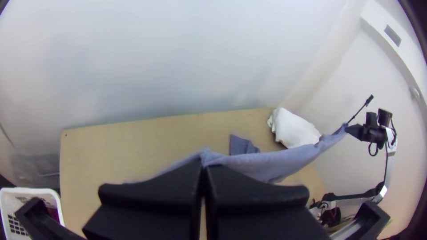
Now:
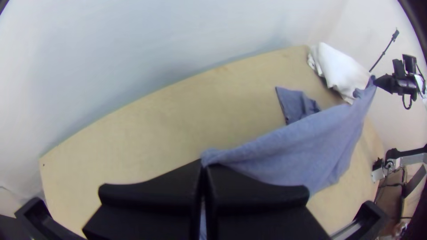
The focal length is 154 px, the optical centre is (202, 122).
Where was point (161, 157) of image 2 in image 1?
[151, 154]
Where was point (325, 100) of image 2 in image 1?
[268, 149]
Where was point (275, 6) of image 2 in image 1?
[249, 78]
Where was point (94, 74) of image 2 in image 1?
[126, 96]
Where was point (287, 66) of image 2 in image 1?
[246, 122]
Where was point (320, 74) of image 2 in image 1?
[273, 131]
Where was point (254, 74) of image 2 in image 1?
[219, 123]
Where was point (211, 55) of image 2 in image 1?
[195, 105]
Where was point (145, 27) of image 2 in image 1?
[162, 81]
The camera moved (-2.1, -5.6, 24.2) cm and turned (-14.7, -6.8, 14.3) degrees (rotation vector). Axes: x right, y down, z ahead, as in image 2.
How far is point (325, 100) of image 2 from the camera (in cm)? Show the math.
Same point in image 1: (268, 149)
Lens distortion: too large to triangulate
Estimated depth ≈ 41.2 cm
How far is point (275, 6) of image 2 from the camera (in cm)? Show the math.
Same point in image 1: (249, 78)
Lens distortion: too large to triangulate
Estimated depth ≈ 37.7 cm
